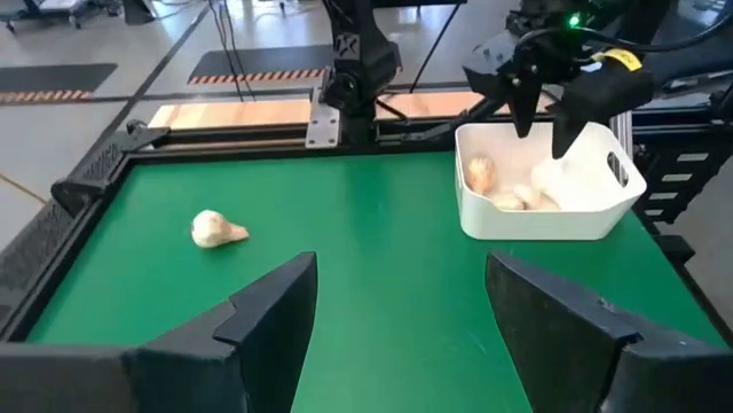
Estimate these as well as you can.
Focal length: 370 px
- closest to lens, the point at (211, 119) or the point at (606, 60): The point at (606, 60).
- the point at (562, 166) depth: 19.7 in.
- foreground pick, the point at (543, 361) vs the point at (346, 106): The point at (543, 361).
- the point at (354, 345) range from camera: 14.9 in.
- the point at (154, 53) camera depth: 127.5 in.
